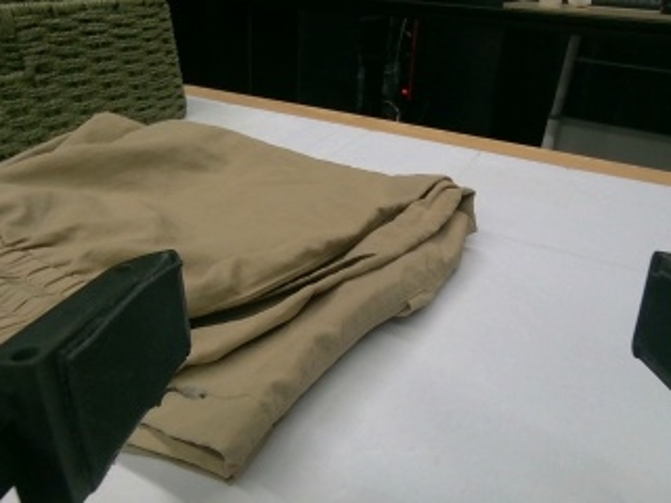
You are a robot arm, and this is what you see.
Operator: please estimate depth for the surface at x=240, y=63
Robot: 1467 mm
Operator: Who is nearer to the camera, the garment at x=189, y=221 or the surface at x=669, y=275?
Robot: The surface at x=669, y=275
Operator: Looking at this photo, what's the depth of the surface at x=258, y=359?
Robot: 185 mm
